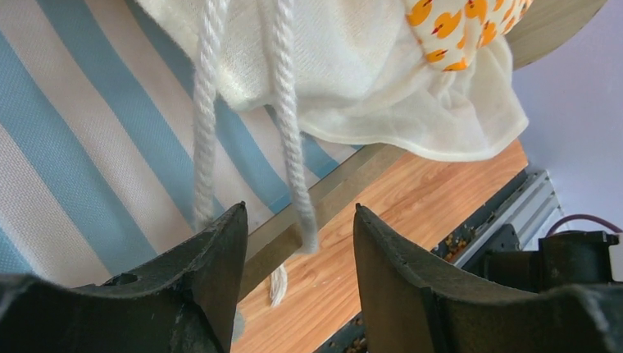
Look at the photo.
The estimated depth of pixel <225, 247> from the camera is 4.0 inches.
Weighing pixel <118, 95> against pixel <349, 232> for camera distance, the nearer is pixel <118, 95>.
Pixel <389, 272> lies at roughly 3.4 inches from the camera.
